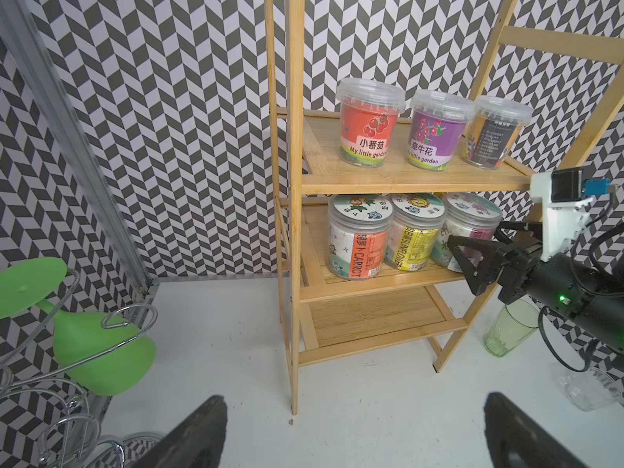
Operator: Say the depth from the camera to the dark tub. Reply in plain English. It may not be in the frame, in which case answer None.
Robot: The depth of the dark tub is 0.282 m.
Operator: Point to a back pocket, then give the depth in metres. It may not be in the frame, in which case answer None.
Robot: None
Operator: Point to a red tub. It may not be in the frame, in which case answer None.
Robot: (367,126)
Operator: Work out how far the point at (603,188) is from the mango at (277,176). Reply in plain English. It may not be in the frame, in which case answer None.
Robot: None
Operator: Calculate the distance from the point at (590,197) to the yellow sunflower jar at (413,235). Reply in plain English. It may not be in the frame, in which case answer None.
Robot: distance from the point at (590,197) to the yellow sunflower jar at (413,235) is roughly 0.178 m
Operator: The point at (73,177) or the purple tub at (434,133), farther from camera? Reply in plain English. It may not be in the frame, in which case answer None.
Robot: Comparing how far the point at (73,177) and the purple tub at (434,133) are from the camera, the farther is the point at (73,177).
